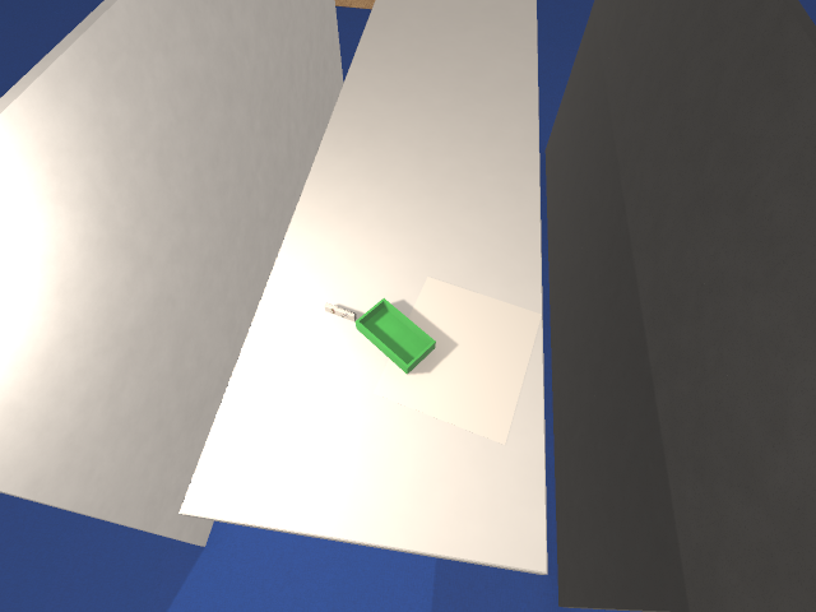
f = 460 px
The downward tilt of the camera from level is 57°.
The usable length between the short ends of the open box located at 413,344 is 11.8 cm.
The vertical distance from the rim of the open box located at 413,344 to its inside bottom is 2.1 cm.
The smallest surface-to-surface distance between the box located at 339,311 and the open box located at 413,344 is 1.2 cm.
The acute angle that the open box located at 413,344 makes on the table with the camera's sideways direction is 44°.
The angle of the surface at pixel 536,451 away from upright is 90°.
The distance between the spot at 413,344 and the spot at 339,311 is 14.4 cm.
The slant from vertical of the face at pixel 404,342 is 90°.
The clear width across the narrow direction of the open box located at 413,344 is 6.0 cm.
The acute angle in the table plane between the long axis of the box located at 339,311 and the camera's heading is 70°.
